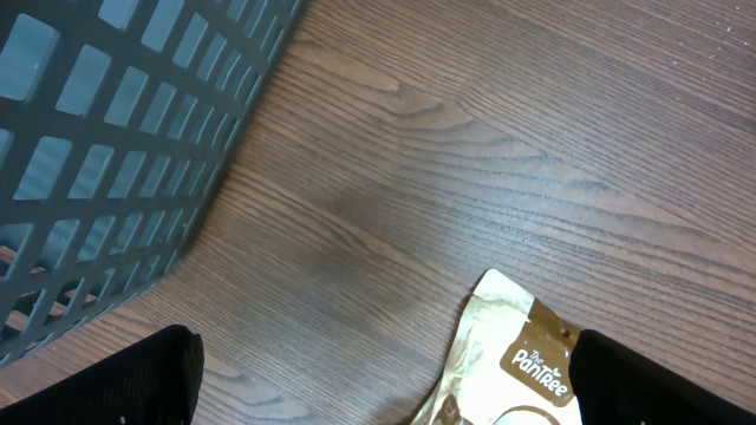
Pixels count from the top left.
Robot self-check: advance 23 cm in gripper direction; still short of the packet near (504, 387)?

no

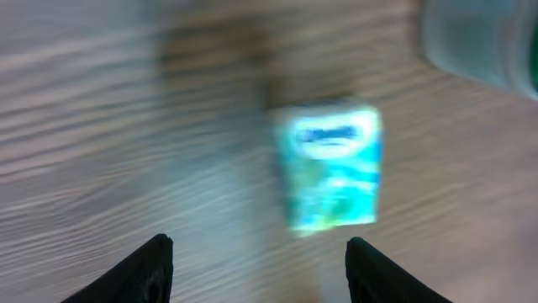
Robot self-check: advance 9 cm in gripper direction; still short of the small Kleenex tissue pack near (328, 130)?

no

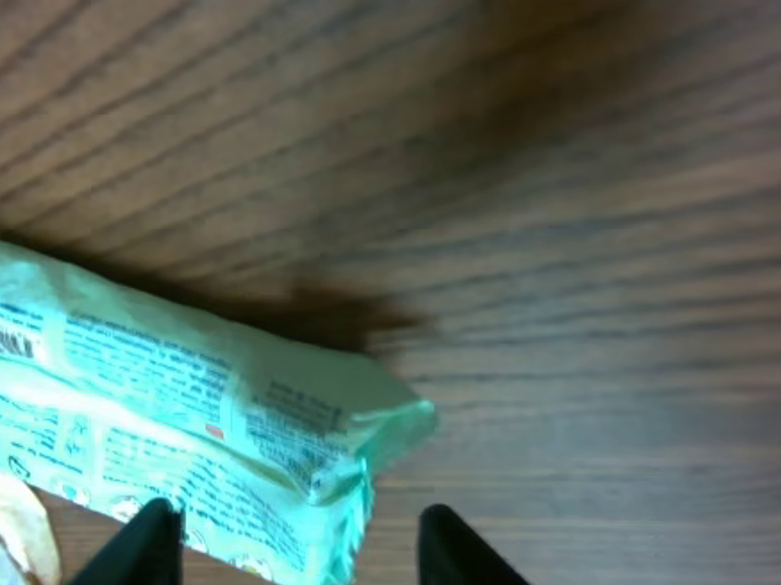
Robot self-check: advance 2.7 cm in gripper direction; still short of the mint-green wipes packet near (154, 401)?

yes

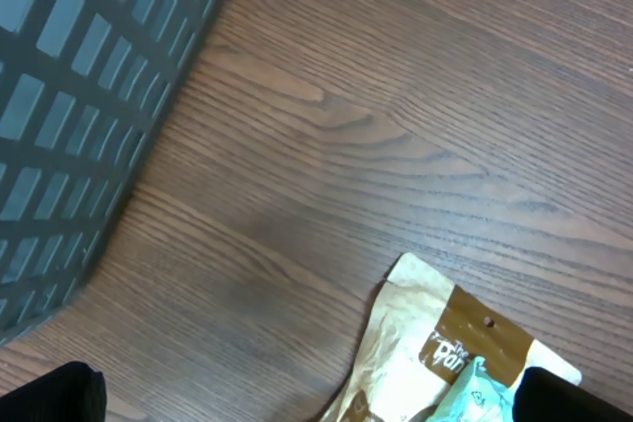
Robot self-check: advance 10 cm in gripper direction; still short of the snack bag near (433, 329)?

yes

